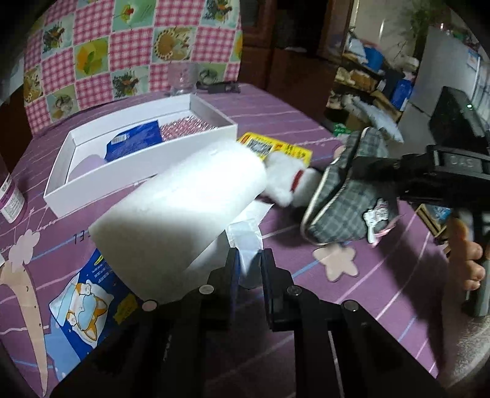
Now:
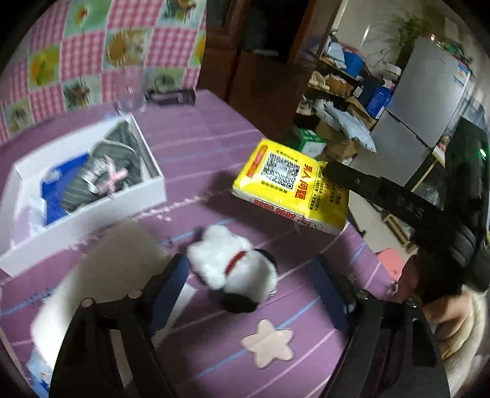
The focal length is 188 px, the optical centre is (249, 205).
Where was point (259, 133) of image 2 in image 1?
[301, 113]
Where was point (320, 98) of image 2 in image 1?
[347, 93]
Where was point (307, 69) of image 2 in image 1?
[332, 64]
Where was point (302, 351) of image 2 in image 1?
[365, 270]
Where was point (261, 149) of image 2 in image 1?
moved
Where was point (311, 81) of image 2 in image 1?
[337, 77]
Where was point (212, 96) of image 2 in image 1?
[254, 87]
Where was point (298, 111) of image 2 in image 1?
[328, 105]
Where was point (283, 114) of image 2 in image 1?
[315, 105]
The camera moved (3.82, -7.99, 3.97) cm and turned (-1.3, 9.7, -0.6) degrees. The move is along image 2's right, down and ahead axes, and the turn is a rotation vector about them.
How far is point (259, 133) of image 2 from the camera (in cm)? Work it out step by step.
Match in image 1: (301, 113)
Lens distortion: too large to triangulate
Depth by eye ≈ 38.3 cm
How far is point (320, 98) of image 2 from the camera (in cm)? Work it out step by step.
Match in image 1: (347, 93)
Lens distortion: too large to triangulate
Depth by eye ≈ 112.0 cm
